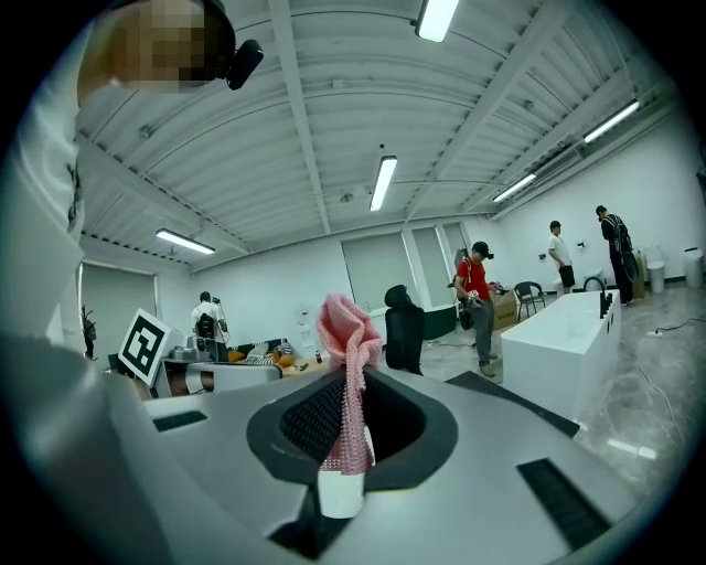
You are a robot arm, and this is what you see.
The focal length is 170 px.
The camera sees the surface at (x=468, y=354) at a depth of 6.9 feet.
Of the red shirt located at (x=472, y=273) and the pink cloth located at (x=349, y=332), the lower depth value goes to the pink cloth.
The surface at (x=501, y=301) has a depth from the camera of 8.1 feet.
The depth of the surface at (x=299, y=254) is 12.2 feet.
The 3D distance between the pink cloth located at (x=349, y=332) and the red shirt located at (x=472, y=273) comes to 7.7 feet.
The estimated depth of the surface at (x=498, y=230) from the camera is 14.0 feet.
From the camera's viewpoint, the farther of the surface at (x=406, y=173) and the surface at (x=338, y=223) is the surface at (x=338, y=223).
